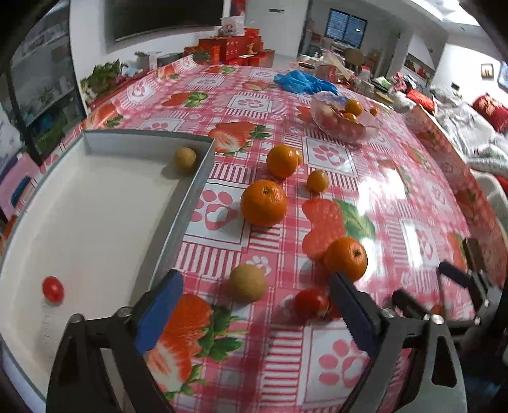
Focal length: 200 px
* **the round tan fruit seen at 247,280 width, estimated (cm):** 2.5
* **3D dist the red tomato seen at 311,303 to the round tan fruit seen at 247,280 (cm):** 4.5
